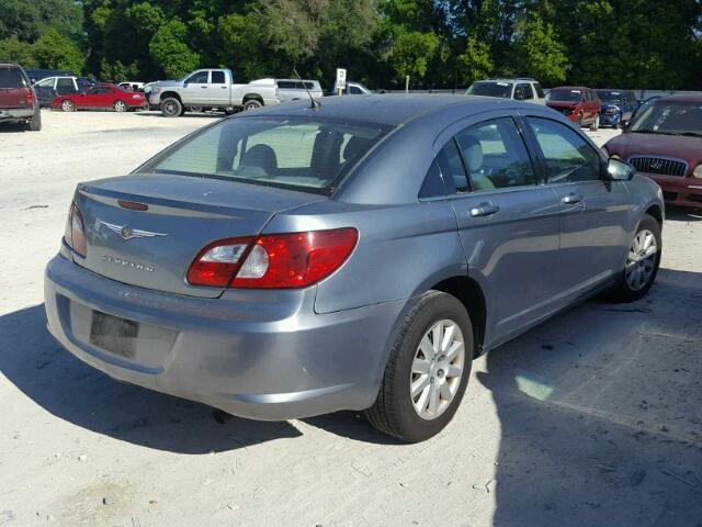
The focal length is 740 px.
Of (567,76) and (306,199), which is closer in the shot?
(306,199)

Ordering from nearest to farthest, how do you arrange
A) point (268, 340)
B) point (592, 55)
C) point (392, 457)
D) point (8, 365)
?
point (268, 340) → point (392, 457) → point (8, 365) → point (592, 55)

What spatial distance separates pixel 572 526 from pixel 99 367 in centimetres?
220

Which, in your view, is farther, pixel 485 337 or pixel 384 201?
pixel 485 337

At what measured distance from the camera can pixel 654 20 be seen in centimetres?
4569

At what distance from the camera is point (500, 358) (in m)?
4.77

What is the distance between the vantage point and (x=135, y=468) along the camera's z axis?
11.1ft

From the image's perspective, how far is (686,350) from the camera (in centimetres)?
494

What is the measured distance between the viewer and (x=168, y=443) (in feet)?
11.9

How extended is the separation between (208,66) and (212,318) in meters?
64.8

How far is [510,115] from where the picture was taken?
4.41 metres

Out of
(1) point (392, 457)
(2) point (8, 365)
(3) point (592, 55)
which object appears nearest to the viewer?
(1) point (392, 457)

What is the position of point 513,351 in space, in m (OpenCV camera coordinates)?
(1.08, 0.59, 4.89)

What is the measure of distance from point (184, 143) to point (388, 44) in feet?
172

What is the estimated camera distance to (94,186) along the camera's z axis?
12.1ft

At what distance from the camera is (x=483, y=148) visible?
4148mm

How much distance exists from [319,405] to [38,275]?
4089 mm

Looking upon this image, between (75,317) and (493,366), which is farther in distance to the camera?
(493,366)

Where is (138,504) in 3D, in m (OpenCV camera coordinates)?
(-0.90, 1.02, 3.11)

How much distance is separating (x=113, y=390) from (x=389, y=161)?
2.06 metres

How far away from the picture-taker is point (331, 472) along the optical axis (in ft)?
11.1

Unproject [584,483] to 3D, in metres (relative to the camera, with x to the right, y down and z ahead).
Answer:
(1.05, 0.99, 3.32)

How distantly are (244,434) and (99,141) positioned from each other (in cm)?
1676
